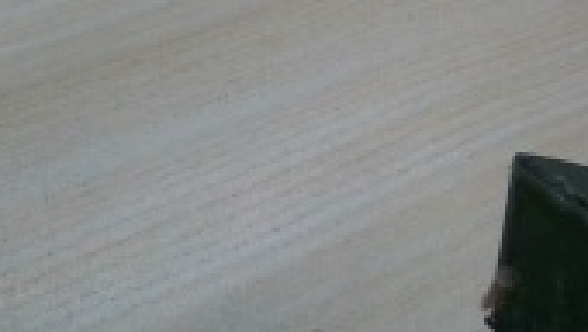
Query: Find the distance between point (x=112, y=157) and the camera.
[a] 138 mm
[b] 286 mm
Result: a
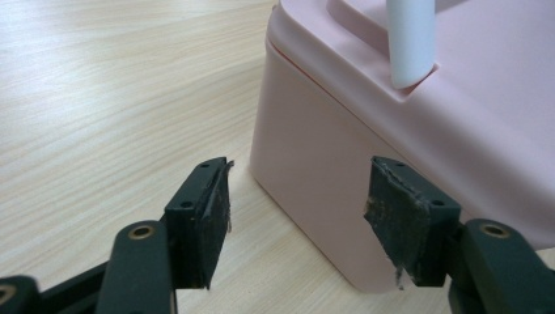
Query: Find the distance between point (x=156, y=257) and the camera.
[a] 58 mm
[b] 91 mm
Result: a
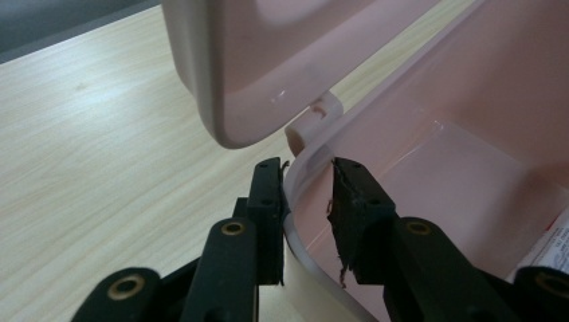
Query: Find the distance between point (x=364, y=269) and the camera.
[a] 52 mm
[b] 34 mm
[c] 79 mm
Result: c
